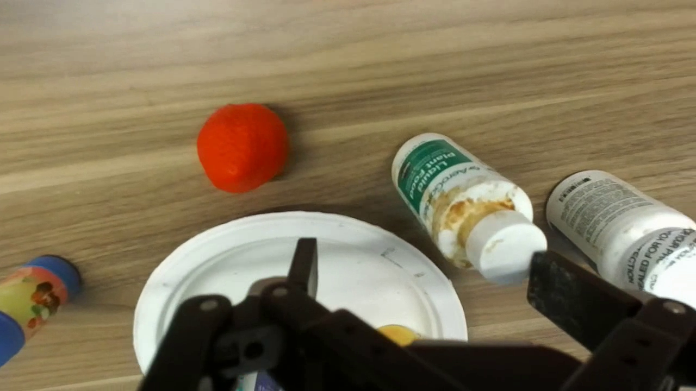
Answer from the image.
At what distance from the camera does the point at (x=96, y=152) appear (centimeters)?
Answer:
22.6 cm.
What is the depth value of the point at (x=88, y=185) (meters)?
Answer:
0.234 m.
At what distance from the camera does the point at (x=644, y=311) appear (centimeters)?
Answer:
10.7 cm.
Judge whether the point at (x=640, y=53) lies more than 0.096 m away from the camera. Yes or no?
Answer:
Yes.
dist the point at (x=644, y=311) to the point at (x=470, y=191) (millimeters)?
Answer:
67 mm.
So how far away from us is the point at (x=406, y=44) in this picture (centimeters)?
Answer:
20.8 cm.
